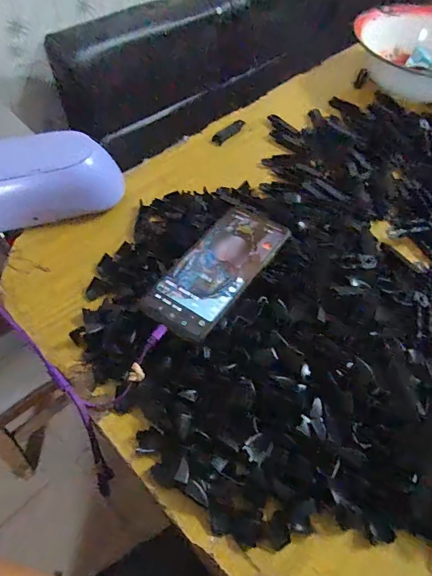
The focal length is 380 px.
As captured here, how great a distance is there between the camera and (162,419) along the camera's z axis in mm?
325

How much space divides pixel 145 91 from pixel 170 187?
22.62 inches

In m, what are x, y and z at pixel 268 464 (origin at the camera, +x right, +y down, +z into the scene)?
(0.042, 0.141, 0.302)

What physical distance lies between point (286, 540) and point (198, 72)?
3.421 feet

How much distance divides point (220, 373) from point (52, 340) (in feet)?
0.56

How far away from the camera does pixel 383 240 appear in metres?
0.46

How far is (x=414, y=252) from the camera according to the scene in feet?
1.48

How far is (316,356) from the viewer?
0.34 m

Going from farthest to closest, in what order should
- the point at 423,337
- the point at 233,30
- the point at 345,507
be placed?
the point at 233,30 → the point at 423,337 → the point at 345,507

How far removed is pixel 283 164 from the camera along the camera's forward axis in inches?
20.97

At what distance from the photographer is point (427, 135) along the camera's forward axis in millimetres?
554

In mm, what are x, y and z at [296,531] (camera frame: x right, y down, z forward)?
(61, 186, 289)

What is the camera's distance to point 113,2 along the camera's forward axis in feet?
2.74

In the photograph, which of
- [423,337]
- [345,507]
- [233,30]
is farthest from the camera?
[233,30]

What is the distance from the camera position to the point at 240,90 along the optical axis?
3.507 feet

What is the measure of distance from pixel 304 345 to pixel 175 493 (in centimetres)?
16.2

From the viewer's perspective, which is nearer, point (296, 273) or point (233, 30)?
point (296, 273)

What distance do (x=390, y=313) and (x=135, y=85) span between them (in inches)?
32.89

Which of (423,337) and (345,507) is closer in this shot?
(345,507)

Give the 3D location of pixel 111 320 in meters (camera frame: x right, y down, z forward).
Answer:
(-0.102, 0.032, 0.373)

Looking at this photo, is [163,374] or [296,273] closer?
[163,374]

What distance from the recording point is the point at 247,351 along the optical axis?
1.111ft

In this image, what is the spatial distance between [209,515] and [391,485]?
14.5cm
